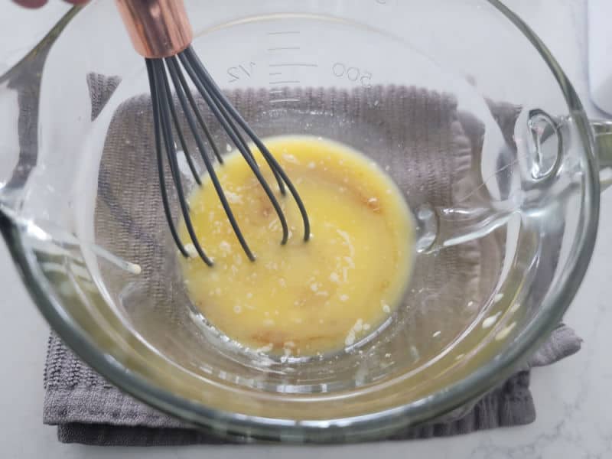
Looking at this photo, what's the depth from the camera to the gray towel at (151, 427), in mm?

~452 millimetres

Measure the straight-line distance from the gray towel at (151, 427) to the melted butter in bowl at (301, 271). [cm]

~11.0 centimetres

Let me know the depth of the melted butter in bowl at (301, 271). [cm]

~48.7 centimetres

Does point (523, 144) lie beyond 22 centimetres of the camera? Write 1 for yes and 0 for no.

1

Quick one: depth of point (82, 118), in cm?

~44.1 centimetres

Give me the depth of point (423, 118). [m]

~0.507 metres

